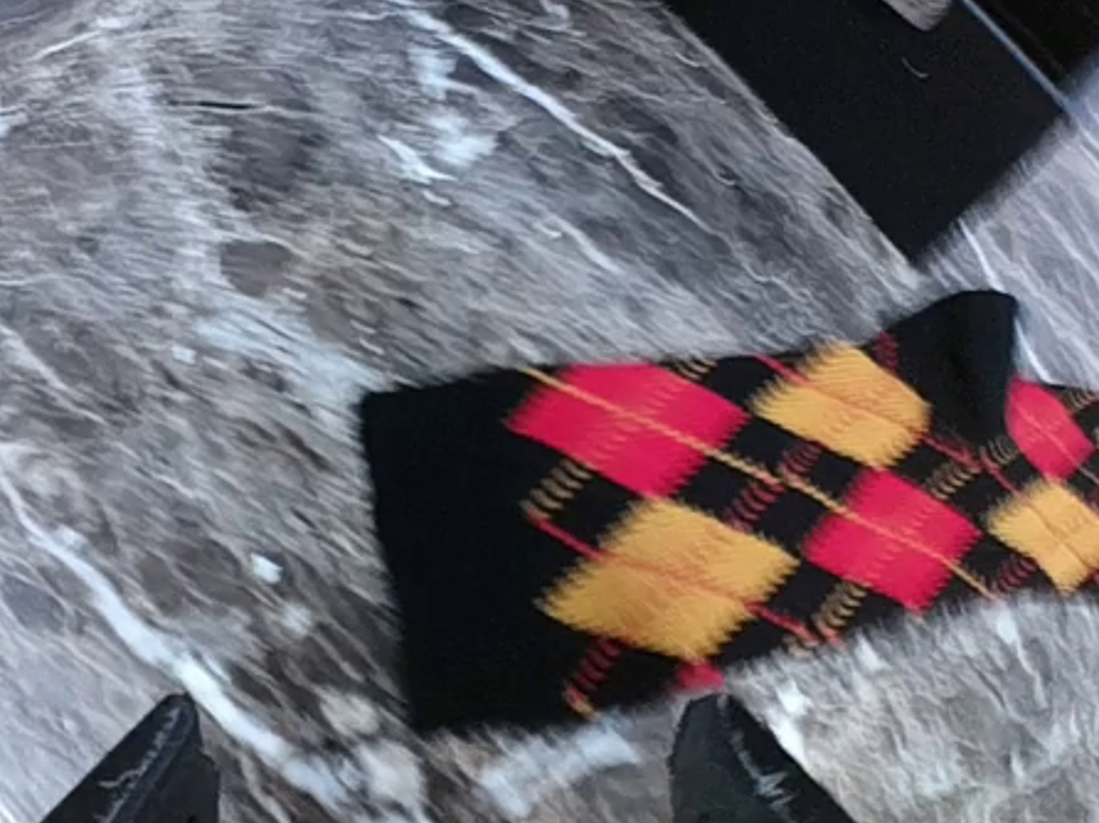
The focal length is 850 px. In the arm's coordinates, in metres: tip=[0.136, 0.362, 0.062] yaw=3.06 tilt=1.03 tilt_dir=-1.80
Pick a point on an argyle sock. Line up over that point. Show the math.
Argyle sock: pixel (624, 531)
Where the gripper would land: (378, 755)
Error right in the picture ≈ 0.048 m
Error up in the picture ≈ 0.045 m
Picture right, in the arm's axes = (cos(yaw), sin(yaw)) = (cos(3.06), sin(3.06)) = (-0.997, 0.082)
Picture up, in the arm's axes = (-sin(yaw), cos(yaw)) = (-0.082, -0.997)
Move = error right × picture right + error up × picture up = 0.048 × (-0.997, 0.082) + 0.045 × (-0.082, -0.997) = (-0.052, -0.041) m
Target = tip + move = (0.136, 0.362) + (-0.052, -0.041) = (0.084, 0.321) m
Distance to move = √((-0.052)² + (-0.041)²) = 0.066 m
Already lined up (within 0.02 m)? 0.066 ≥ 0.02, so no
